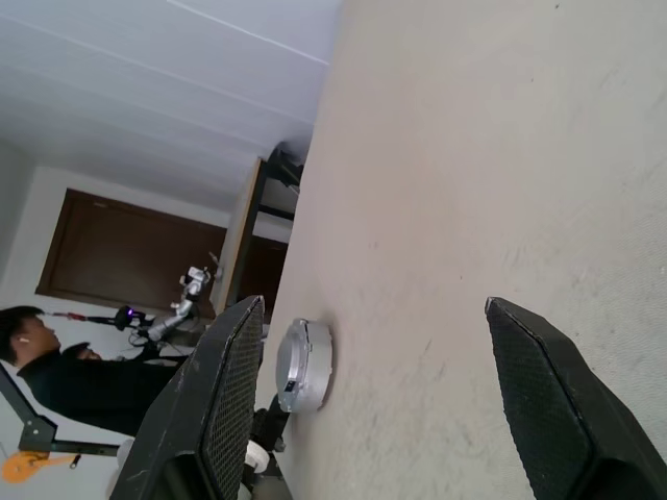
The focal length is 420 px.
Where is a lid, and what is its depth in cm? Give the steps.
Position in the image: (301, 364)
Edge pixels: (304, 319), (304, 411)
Size in the image = 411 - 319 = 92 px
True size ≈ 8.8 cm
Distance = focal length × true size / size in the image = 420 × 8.8 / 92 = 40.2 cm
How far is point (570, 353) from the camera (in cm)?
7.8
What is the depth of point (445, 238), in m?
0.259
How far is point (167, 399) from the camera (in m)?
0.071
